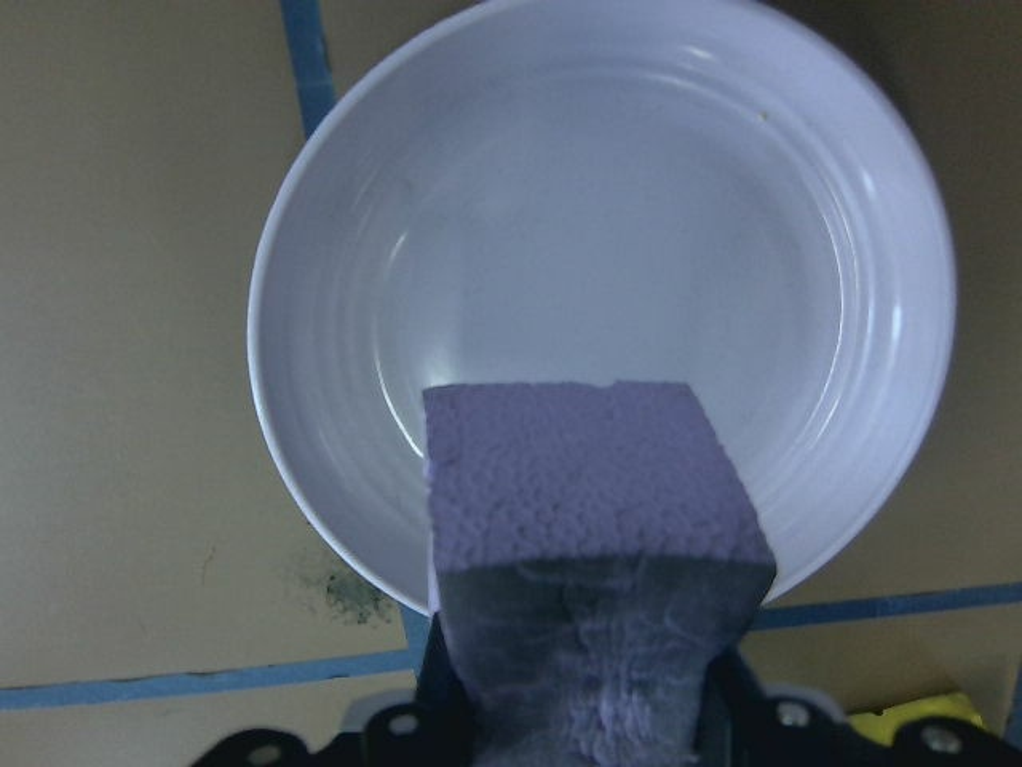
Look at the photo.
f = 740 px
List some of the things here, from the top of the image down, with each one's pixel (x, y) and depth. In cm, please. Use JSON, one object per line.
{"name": "white plate", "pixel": [709, 195], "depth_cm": 21.6}
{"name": "yellow object", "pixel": [882, 727], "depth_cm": 29.4}

